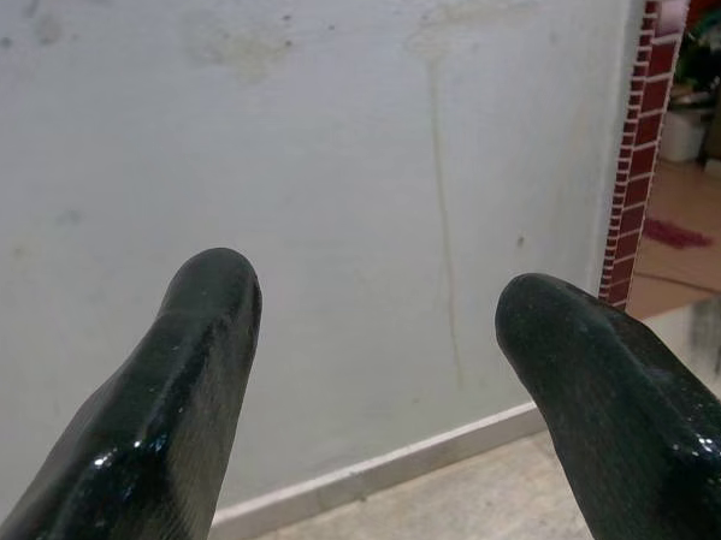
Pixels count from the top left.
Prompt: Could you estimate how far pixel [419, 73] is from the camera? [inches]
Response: The camera is 23.8 inches from pixel [419, 73].

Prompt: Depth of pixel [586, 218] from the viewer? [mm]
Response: It's roughly 800 millimeters from the lens.

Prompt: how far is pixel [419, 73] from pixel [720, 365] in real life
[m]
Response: It's about 0.996 meters.

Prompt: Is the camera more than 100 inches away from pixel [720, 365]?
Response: No.

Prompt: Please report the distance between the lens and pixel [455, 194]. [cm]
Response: Looks like 71.4 centimeters.

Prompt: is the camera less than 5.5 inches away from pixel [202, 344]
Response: Yes.

